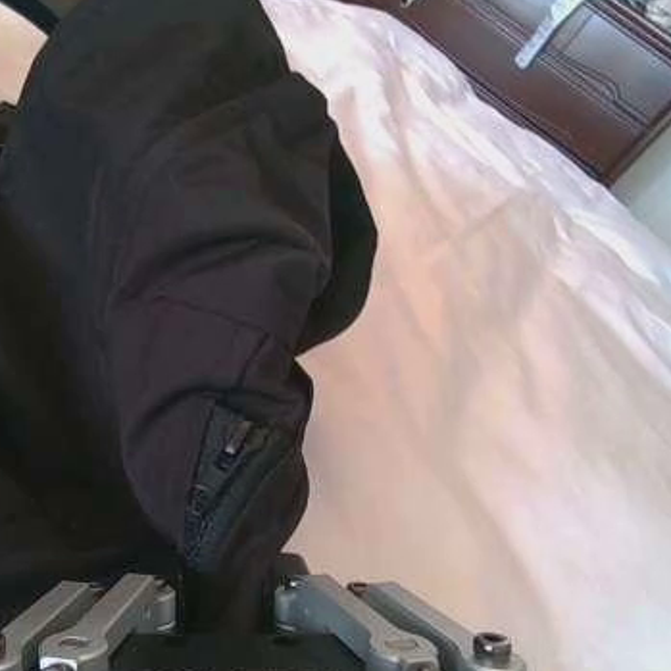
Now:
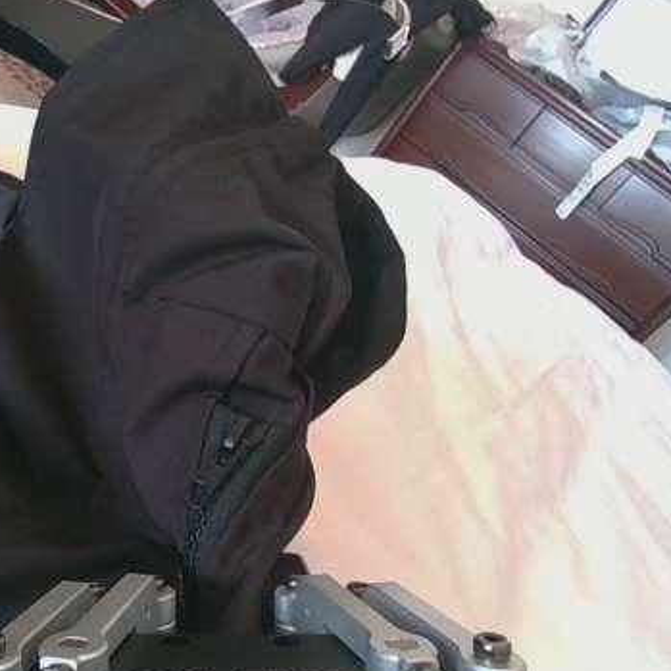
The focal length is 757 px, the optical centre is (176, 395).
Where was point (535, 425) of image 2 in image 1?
[486, 256]
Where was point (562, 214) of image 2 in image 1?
[522, 63]
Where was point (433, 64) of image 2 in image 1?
out of view
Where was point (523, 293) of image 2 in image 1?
[478, 133]
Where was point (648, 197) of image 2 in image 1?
[610, 37]
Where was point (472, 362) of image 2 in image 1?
[420, 196]
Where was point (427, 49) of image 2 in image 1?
out of view
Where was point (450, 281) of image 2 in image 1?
[399, 120]
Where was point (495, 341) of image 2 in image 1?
[445, 177]
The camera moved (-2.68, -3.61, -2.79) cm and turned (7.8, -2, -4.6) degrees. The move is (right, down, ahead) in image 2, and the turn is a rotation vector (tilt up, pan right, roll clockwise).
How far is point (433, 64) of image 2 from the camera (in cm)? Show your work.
In image 1: out of view, so can't triangulate
Estimated depth ~ 274.8 cm
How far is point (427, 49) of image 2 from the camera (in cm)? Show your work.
In image 1: out of view, so can't triangulate
Estimated depth ~ 262.9 cm
